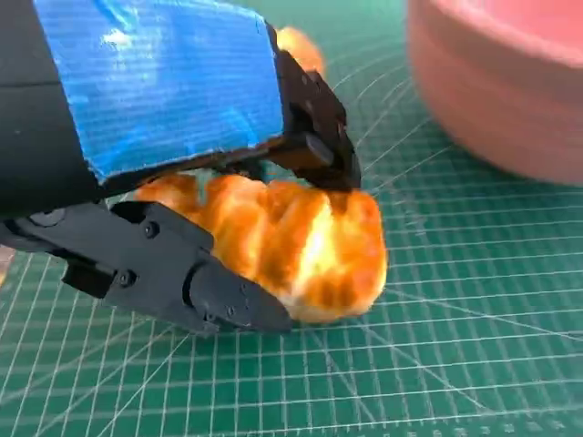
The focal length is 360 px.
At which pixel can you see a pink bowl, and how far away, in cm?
(510, 82), 14.5 cm

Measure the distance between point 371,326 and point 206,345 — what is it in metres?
0.073

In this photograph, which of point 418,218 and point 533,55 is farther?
point 418,218

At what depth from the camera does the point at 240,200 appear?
13.8 centimetres

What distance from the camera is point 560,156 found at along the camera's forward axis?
16.0cm

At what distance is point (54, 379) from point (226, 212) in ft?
0.334

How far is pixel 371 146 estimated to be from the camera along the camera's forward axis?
0.219m

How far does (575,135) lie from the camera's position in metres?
0.146

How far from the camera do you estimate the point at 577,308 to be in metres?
0.161

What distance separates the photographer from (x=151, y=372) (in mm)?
148

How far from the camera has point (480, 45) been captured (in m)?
0.142

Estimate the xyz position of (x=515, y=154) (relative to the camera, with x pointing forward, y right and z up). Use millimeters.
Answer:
(174, 111, 33)

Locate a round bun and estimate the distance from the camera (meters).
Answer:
(300, 46), 0.211 meters

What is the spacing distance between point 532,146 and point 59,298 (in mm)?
231

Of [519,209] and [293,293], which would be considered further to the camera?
[519,209]

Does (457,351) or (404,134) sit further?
(404,134)

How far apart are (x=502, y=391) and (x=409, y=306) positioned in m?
0.047

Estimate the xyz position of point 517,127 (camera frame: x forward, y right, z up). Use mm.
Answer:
(159, 102, 42)

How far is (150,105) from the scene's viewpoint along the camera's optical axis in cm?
6.1
